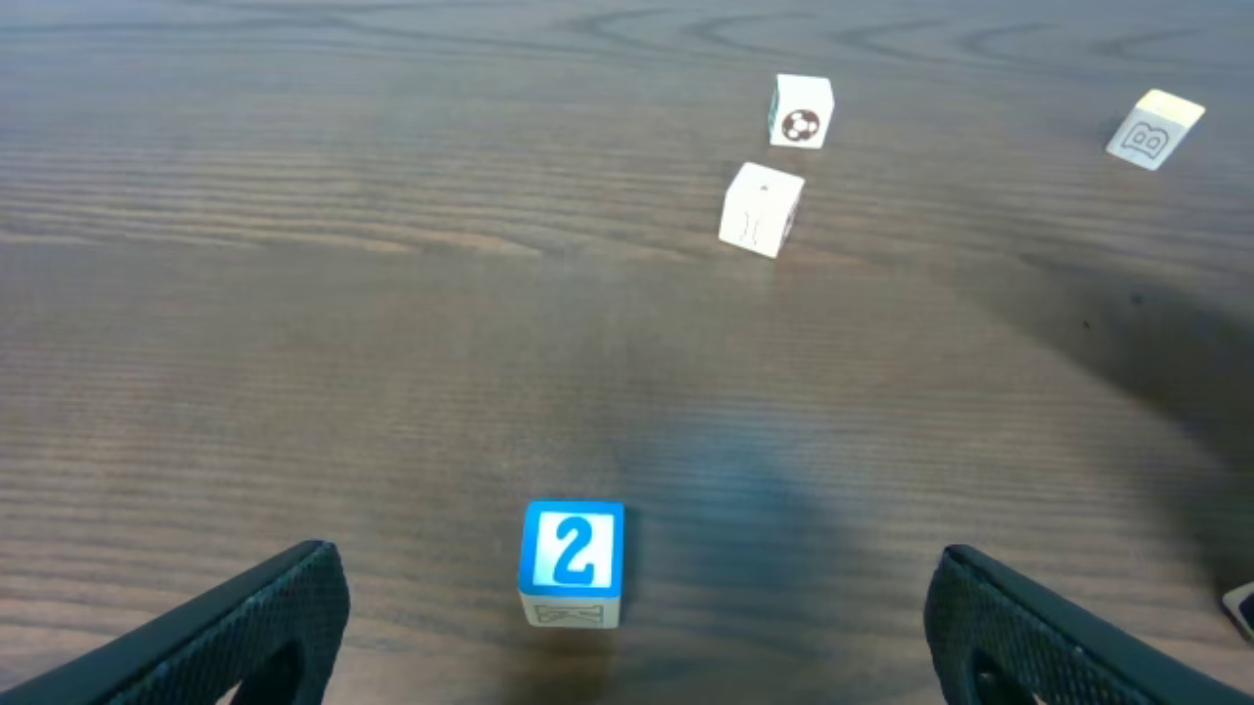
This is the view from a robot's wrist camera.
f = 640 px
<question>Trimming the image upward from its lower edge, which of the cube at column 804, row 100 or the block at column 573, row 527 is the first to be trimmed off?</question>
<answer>the block</answer>
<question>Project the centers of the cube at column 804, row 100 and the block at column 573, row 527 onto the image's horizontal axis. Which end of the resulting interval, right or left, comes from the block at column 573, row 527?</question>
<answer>left</answer>
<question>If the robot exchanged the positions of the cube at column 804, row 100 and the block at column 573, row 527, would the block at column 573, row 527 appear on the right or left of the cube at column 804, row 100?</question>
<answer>right</answer>
